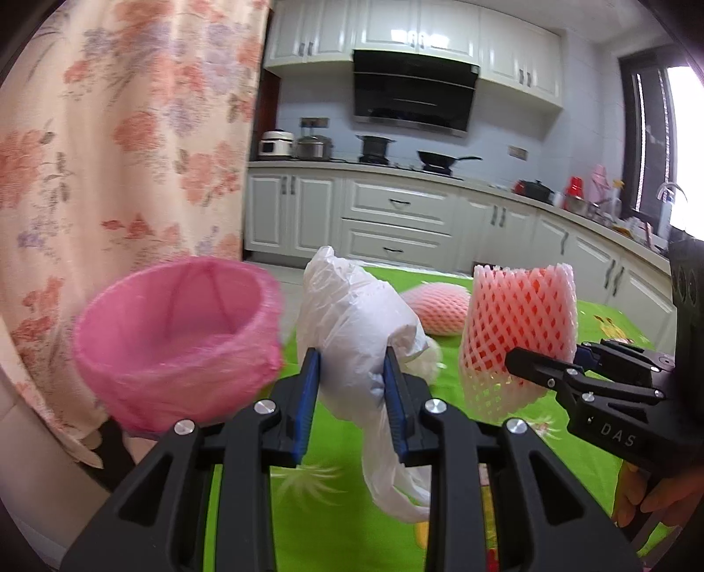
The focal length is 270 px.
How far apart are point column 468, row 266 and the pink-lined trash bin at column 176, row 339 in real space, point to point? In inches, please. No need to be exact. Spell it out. sixty-nine inches
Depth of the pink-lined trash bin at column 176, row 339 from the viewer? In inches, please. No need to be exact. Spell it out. fourteen inches
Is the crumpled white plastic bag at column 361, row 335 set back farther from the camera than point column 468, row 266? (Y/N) N
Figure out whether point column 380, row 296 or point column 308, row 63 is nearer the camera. point column 380, row 296
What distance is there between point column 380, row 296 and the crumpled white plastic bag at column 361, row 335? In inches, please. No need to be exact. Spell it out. one inch
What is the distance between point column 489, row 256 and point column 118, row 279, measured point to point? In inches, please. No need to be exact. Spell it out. seventy-five inches
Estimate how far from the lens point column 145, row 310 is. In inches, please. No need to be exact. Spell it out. twelve inches
